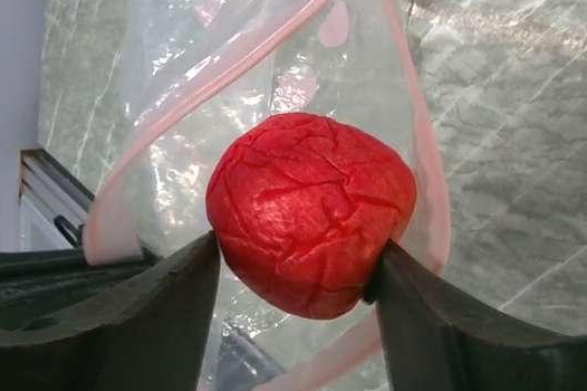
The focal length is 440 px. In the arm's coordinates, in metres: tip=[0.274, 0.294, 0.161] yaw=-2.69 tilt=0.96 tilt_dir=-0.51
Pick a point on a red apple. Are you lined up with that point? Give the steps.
Red apple: pixel (310, 213)
Going straight down, the gripper lands at: (294, 245)
Gap right in the image ≈ 0.021 m
Gap up in the image ≈ 0.015 m
Image right, in the arm's axes = (cos(yaw), sin(yaw)) = (cos(-2.69), sin(-2.69)) = (-0.900, -0.436)
Image up, in the arm's axes = (-sin(yaw), cos(yaw)) = (0.436, -0.900)
Move = gap right · image right + gap up · image up = 0.021 · (-0.900, -0.436) + 0.015 · (0.436, -0.900) = (-0.012, -0.023) m
New position = tip + move = (0.274, 0.294) + (-0.012, -0.023) = (0.262, 0.271) m
Length of the move = √((-0.012)² + (-0.023)²) = 0.026 m
Lined up (within 0.02 m)? 0.026 ≥ 0.02, so no
